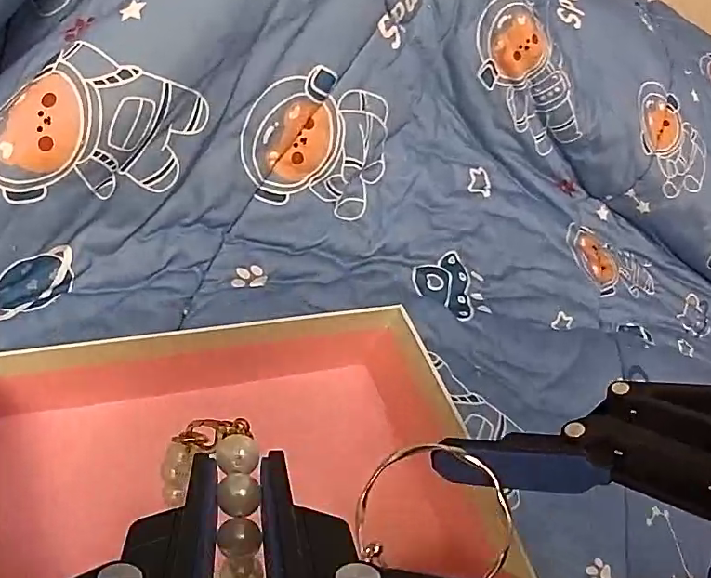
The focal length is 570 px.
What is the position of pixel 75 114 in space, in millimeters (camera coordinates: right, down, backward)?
(-123, -81, -226)

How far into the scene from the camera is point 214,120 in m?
0.279

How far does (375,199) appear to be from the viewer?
14.33 inches

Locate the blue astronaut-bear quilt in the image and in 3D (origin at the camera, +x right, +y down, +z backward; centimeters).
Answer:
(198, 68), at (-7.1, -10.7, -25.1)

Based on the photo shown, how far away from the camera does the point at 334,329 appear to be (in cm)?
26.8

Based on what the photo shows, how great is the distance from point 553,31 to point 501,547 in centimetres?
38.6

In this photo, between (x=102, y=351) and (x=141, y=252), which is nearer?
(x=102, y=351)

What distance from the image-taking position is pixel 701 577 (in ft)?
0.982

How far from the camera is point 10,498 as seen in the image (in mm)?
192

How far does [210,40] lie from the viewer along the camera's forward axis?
0.248m

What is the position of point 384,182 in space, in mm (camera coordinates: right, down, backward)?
(20, -69, -370)

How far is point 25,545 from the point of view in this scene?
182 millimetres

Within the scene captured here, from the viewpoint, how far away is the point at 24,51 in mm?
265

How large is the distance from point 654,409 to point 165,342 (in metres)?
0.189

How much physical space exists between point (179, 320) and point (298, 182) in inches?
4.21

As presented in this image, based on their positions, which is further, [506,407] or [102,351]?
[506,407]

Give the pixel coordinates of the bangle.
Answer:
(378,485)

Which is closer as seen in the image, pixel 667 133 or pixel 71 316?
pixel 71 316

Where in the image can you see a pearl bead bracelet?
(238, 495)

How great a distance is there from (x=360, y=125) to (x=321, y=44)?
58 millimetres
